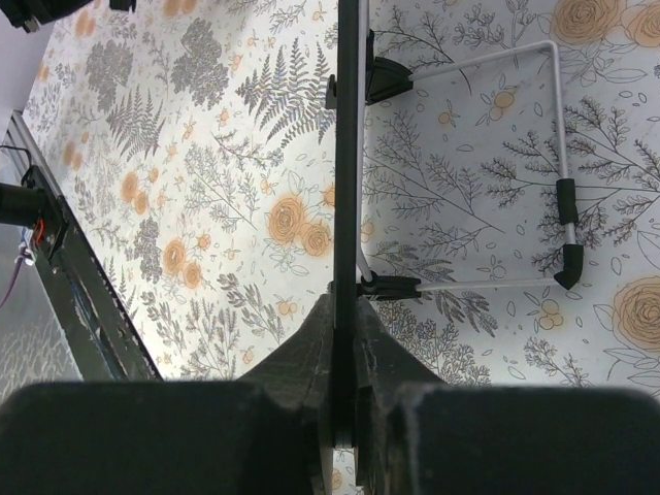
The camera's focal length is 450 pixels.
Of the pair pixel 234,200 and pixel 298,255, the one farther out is pixel 234,200.
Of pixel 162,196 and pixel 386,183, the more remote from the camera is pixel 162,196.
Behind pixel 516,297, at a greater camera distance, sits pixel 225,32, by 0.219 m.
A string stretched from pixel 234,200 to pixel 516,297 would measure 0.281 m.
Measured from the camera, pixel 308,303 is 0.369 m away.
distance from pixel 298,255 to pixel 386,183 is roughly 0.099 m
